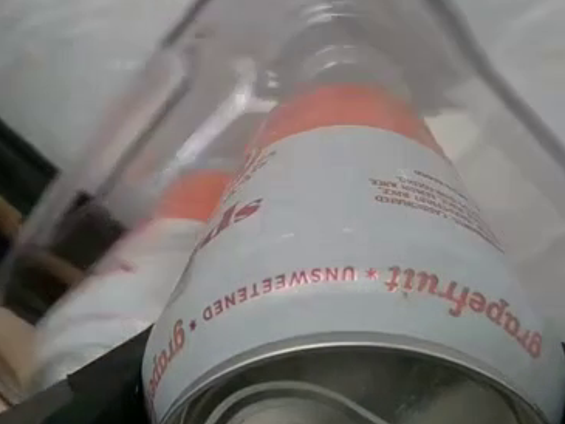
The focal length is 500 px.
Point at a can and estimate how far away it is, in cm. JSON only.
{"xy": [353, 365], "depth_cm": 6.5}
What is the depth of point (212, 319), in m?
0.068
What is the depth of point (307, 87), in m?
0.209
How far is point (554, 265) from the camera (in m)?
0.235
